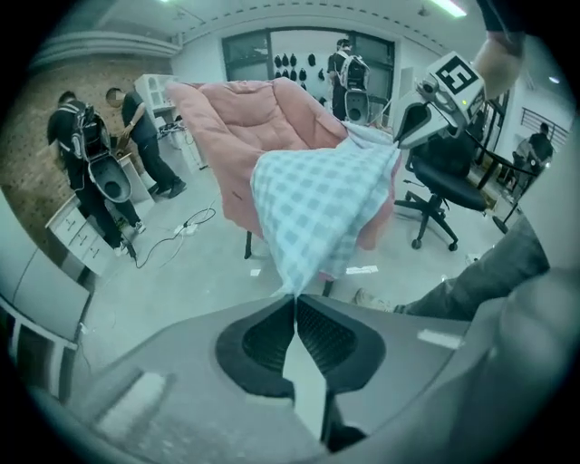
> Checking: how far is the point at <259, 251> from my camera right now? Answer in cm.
80.3 centimetres.
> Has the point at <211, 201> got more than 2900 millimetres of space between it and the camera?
No.
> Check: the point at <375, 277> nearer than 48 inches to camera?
Yes.
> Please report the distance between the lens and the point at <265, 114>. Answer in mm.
497 millimetres.
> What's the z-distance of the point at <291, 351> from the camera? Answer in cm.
45.0 centimetres.
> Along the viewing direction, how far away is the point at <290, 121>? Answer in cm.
57.2 centimetres.
